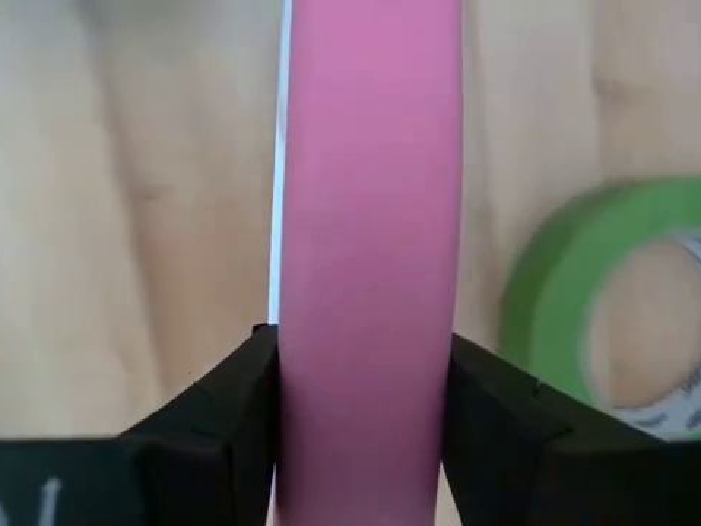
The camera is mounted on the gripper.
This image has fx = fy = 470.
For this image, determine the depth of the green tape roll. A rough figure will do. Answer: Approximately 21 cm.
am i right that the spot at pixel (558, 41) is further from camera than the spot at pixel (451, 276)
Yes or no? Answer: Yes.
